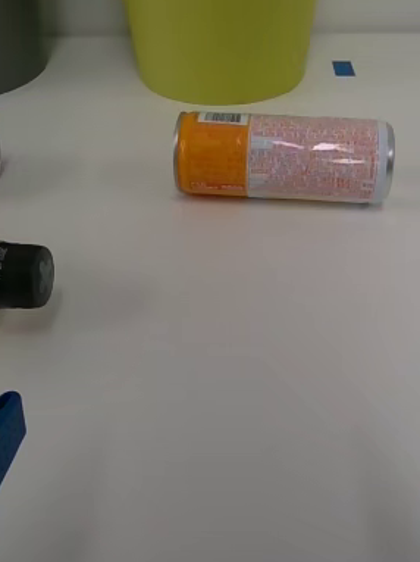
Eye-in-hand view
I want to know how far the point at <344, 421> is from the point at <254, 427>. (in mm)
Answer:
39 mm.
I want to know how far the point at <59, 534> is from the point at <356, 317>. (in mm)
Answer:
167 mm.
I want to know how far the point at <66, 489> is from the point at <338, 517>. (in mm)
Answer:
105 mm.
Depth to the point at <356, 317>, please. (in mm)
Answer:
295 mm.
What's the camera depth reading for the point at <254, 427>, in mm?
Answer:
250 mm.
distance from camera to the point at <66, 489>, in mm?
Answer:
234 mm.
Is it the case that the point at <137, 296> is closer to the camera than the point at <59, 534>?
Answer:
Nope.
